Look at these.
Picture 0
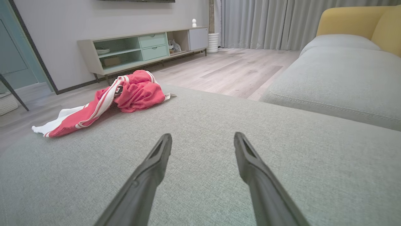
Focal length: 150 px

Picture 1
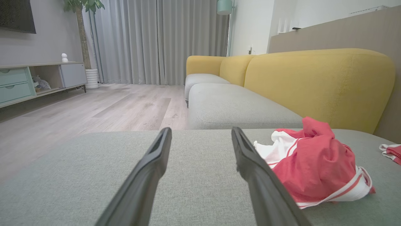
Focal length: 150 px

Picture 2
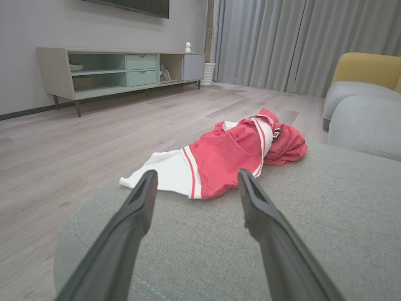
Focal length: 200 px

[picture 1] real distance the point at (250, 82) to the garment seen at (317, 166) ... 147 cm
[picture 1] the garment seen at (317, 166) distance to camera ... 21 cm
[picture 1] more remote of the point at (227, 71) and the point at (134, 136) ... the point at (227, 71)
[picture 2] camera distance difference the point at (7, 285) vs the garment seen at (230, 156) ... 13 cm
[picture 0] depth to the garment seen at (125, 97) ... 35 cm
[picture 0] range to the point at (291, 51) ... 285 cm
